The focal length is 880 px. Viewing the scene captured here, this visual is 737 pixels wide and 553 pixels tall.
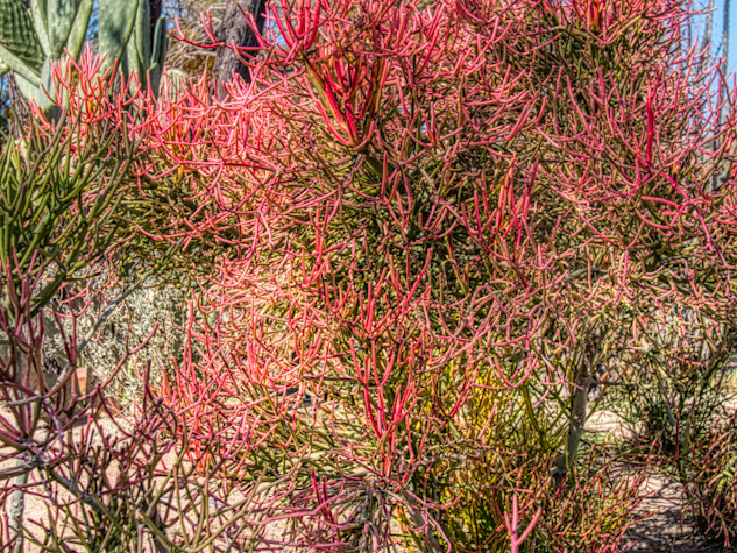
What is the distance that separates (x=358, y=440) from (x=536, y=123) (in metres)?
1.55

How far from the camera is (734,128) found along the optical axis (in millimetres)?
3609

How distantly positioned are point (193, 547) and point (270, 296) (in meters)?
1.40

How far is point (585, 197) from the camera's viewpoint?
11.5ft

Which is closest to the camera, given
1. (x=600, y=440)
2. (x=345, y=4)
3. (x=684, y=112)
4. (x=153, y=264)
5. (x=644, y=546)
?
(x=345, y=4)

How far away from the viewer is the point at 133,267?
5138 millimetres

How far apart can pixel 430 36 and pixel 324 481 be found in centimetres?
178

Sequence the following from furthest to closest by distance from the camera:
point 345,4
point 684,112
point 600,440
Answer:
point 600,440
point 684,112
point 345,4

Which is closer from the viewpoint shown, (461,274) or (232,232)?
(461,274)

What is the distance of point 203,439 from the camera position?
11.3 ft

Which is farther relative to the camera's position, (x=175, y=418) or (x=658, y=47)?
(x=658, y=47)

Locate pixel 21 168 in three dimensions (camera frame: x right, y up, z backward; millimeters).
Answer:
(-1399, 436, -3570)

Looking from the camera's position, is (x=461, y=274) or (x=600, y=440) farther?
(x=600, y=440)

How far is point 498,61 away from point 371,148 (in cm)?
111

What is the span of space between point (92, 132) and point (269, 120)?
972 mm

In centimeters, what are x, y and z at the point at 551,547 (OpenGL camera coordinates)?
(92, -137, -437)

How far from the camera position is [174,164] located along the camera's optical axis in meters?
4.20

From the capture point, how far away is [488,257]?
11.4 feet

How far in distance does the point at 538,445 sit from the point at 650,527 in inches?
86.6

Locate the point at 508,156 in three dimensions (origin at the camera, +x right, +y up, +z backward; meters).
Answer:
(0.56, 0.48, -3.51)

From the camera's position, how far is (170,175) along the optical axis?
448 cm

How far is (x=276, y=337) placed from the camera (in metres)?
3.73

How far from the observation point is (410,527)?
4.09m
